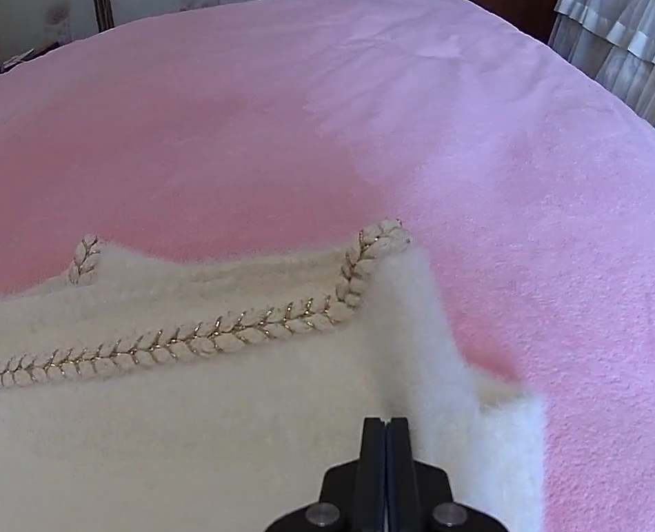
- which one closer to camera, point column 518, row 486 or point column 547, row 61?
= point column 518, row 486
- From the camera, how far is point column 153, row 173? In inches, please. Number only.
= 12.0
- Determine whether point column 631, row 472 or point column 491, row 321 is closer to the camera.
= point column 631, row 472
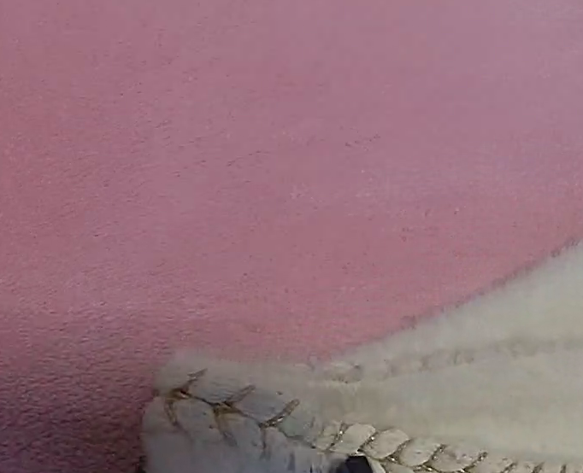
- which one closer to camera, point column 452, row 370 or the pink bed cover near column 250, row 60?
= point column 452, row 370
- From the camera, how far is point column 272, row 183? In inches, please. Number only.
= 5.8
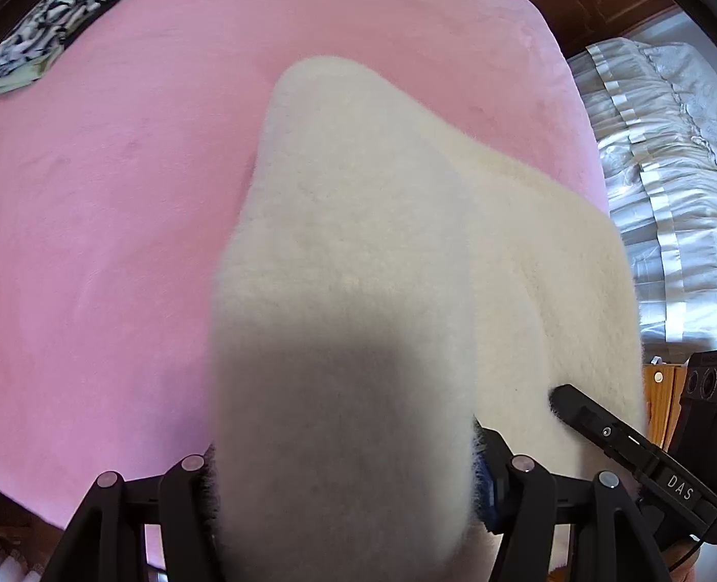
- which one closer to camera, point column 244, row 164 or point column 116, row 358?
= point column 116, row 358
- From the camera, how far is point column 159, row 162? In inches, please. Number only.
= 8.1
